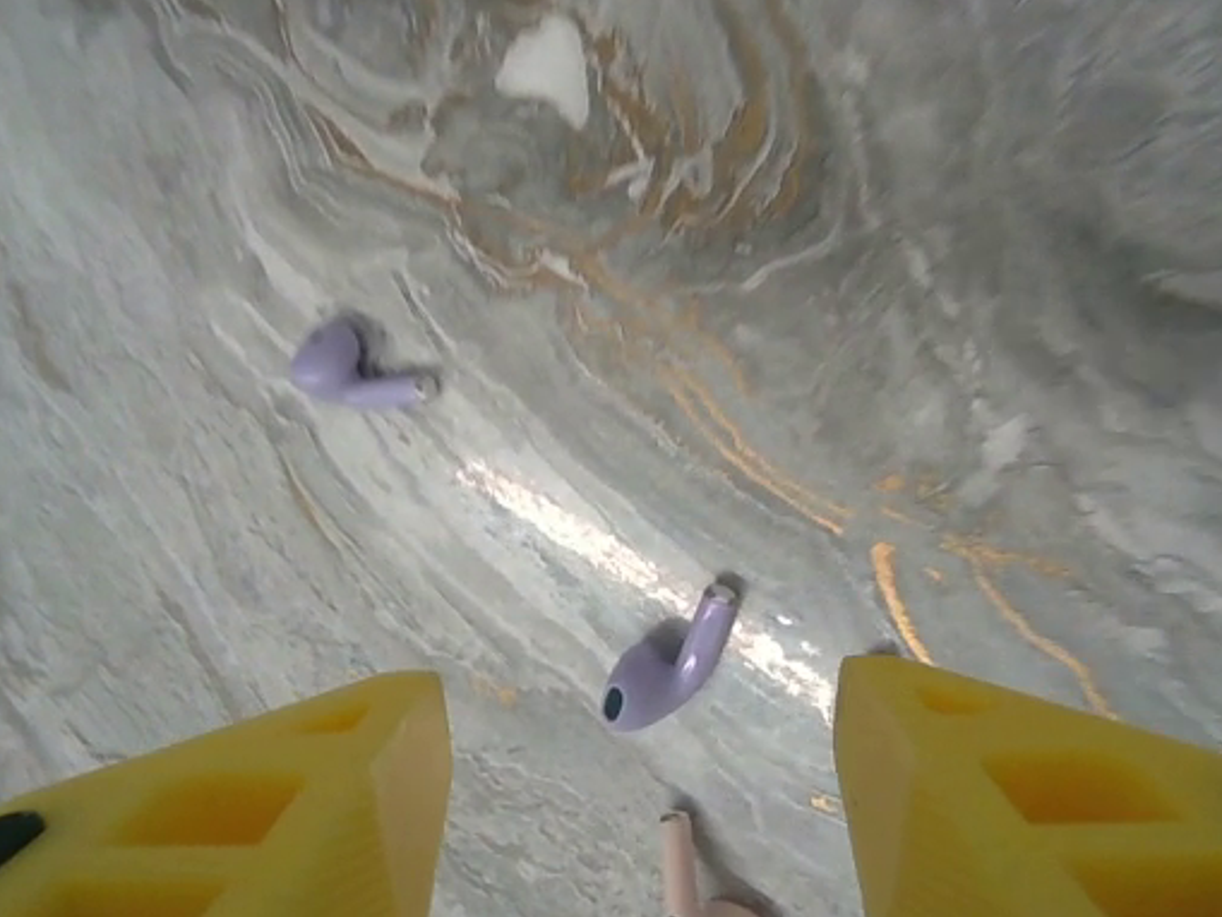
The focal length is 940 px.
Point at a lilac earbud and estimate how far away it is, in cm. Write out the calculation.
Pixel: (671, 680)
Opposite edges: (606, 717), (735, 613)
Span in pixels = √((735 − 606)² + (717 − 613)²) = 166 px
Physical span ≈ 3.0 cm
Distance from the camera = focal length × physical span / span in pixels = 940 × 3.0 / 166 = 17.0 cm
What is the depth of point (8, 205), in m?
0.249
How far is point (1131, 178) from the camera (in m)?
0.138
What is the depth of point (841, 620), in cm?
16.4
